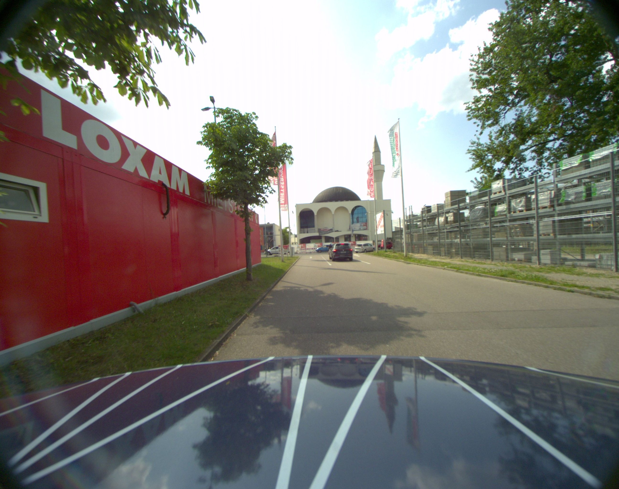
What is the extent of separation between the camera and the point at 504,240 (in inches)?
452

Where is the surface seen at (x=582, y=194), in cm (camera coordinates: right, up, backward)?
(1062, 204, -849)

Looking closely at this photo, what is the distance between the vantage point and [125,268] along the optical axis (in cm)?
426

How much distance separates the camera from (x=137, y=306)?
14.8 feet

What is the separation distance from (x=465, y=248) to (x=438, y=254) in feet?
11.7

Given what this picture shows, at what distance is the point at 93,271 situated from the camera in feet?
12.0

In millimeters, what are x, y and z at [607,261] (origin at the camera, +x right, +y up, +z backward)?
(10728, -521, -7859)

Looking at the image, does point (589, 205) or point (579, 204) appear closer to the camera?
point (589, 205)

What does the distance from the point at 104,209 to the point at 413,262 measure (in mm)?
15895

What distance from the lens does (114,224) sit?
4.09m

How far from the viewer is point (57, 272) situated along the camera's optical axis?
10.2 ft

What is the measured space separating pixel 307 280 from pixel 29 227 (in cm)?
850

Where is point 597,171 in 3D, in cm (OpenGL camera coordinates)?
(1052, 278, -798)

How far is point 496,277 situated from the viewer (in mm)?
8553

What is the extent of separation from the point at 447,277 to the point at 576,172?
6.41 m

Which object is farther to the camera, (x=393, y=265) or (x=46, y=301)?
(x=393, y=265)

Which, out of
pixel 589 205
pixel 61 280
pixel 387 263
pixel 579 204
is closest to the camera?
pixel 61 280

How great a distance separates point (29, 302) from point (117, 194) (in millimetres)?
2218

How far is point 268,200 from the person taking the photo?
843 centimetres

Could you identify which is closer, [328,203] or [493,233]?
[493,233]

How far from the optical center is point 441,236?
17.0 metres

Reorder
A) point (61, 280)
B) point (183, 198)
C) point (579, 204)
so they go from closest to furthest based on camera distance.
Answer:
1. point (61, 280)
2. point (183, 198)
3. point (579, 204)

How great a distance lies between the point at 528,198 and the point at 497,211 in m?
1.73
